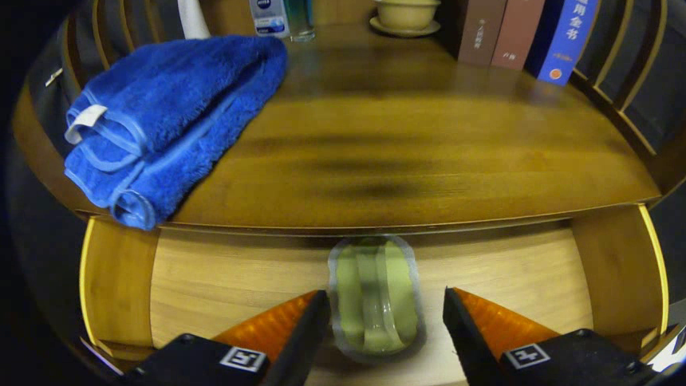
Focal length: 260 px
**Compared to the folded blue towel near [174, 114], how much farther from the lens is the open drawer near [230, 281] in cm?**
about 10.3 centimetres

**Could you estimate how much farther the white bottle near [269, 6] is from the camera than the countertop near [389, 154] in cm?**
about 9.4 centimetres

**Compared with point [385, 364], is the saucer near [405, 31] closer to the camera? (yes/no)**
no

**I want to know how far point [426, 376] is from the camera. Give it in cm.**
about 15.2 centimetres

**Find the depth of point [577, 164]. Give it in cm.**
about 12.5 centimetres

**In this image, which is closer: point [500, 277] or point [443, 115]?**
point [443, 115]

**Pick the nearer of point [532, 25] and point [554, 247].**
point [532, 25]

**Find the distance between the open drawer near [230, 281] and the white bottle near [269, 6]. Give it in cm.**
about 36.7 centimetres

